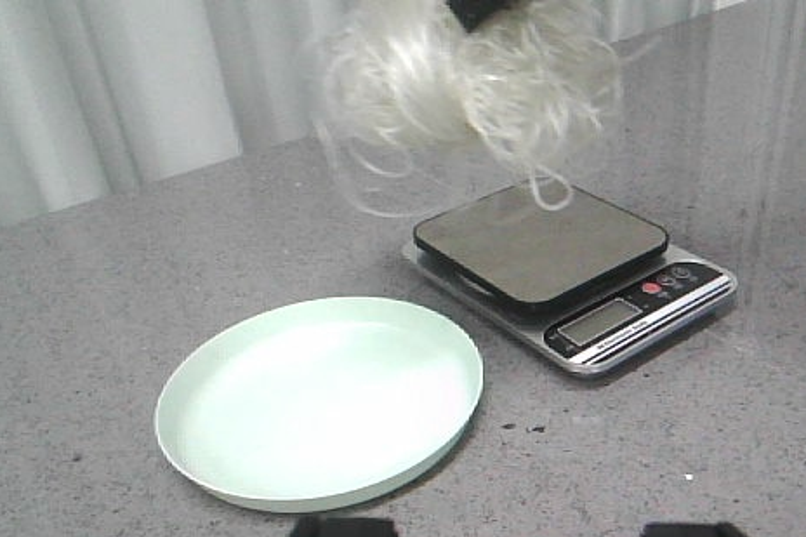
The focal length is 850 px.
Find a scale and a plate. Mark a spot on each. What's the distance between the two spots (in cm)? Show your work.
Scale: at (647, 303), depth ~ 54.1 cm
Plate: at (325, 400), depth ~ 50.2 cm
Difference across the image ~ 20.4 cm
Depth difference = 54.1 - 50.2 = 3.9 cm
Distance = sqrt(difference across the image**2 + depth difference**2) = sqrt(20.4**2 + 3.9**2) = 20.8 cm
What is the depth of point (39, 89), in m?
0.69
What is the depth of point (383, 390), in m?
0.51
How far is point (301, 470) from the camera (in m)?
0.46
